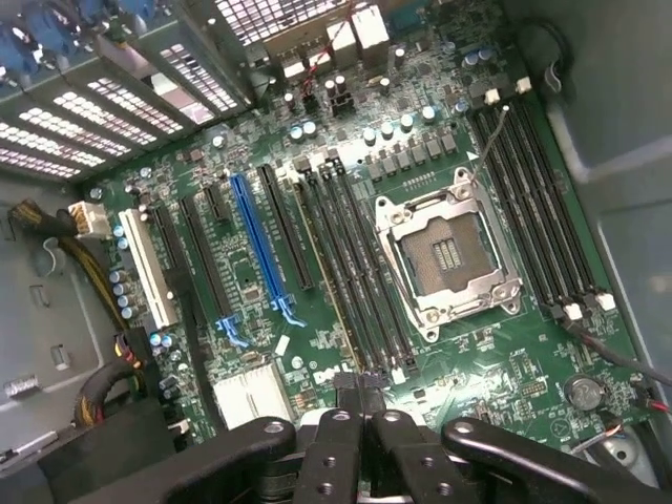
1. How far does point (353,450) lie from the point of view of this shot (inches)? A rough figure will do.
Approximately 3 in.
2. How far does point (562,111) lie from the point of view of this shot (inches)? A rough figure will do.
Approximately 10 in.
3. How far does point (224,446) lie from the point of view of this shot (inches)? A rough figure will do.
Approximately 4 in.
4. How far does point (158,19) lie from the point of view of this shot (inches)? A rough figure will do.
Approximately 7 in.
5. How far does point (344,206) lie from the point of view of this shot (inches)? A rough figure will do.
Approximately 11 in.
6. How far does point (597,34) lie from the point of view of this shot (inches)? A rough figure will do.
Approximately 8 in.
